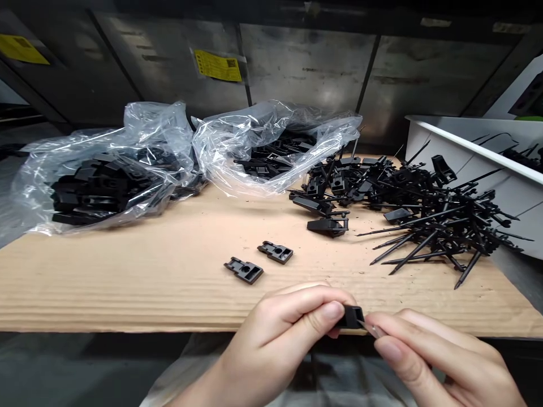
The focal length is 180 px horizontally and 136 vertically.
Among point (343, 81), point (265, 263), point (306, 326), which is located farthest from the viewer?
point (343, 81)

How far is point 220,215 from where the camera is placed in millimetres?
273

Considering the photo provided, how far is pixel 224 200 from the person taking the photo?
30.2cm

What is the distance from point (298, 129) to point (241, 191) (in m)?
0.290

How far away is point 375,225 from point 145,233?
0.978ft

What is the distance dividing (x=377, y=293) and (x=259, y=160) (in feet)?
1.109

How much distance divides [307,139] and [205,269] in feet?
1.219

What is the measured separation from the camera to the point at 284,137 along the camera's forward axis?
1.341 feet

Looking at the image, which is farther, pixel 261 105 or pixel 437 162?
pixel 261 105

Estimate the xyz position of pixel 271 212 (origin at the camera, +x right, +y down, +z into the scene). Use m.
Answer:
(0.002, 0.018, 0.270)

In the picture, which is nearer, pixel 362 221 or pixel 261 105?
pixel 362 221

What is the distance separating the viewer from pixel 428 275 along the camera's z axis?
16.7 centimetres

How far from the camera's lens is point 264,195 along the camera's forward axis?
0.826ft

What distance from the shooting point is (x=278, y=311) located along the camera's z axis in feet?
0.371

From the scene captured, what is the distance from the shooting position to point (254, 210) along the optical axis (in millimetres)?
276

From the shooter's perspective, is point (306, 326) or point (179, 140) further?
point (179, 140)

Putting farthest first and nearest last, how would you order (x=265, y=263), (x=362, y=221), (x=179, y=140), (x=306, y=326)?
(x=179, y=140) > (x=362, y=221) > (x=265, y=263) > (x=306, y=326)

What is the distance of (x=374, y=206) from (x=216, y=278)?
24.0 cm

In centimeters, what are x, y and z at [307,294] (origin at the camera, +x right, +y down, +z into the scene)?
(2.4, 8.1, 11.8)

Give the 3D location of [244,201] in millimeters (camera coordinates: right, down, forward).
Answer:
(-39, -4, 296)

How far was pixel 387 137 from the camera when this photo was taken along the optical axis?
47.8 centimetres

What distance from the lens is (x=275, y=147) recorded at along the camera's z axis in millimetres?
389

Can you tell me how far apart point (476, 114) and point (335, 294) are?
634 mm
